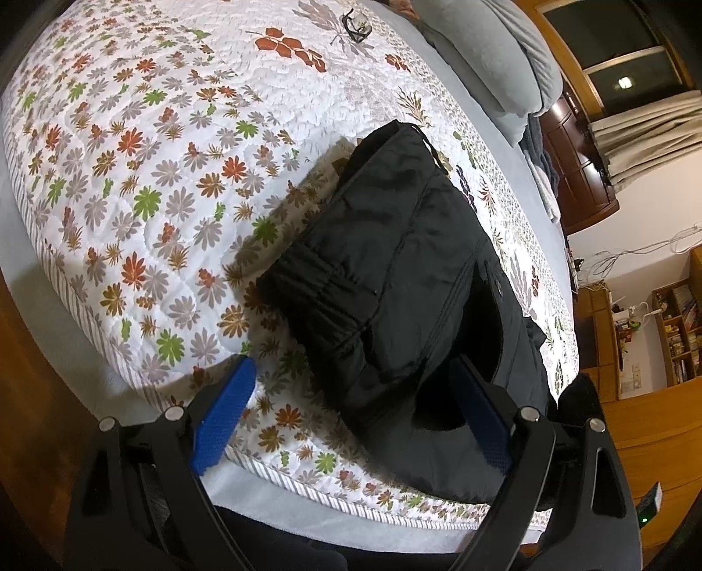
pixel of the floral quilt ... <145, 145>
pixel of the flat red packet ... no flat red packet in this image
